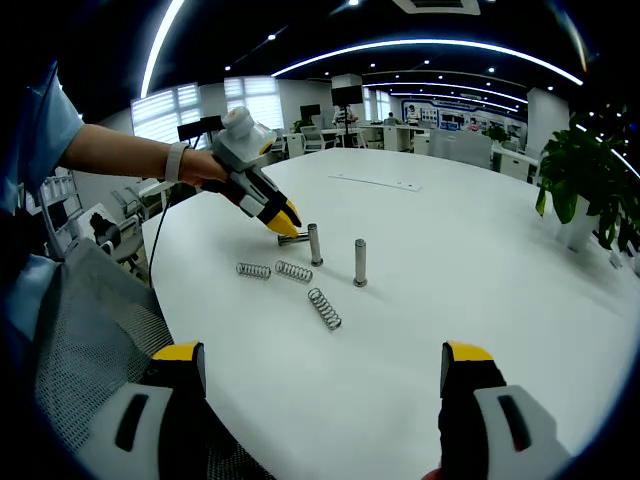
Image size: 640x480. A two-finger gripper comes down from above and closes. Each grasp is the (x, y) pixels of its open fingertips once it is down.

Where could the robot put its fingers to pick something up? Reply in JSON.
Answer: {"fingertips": [[343, 263], [376, 263]]}

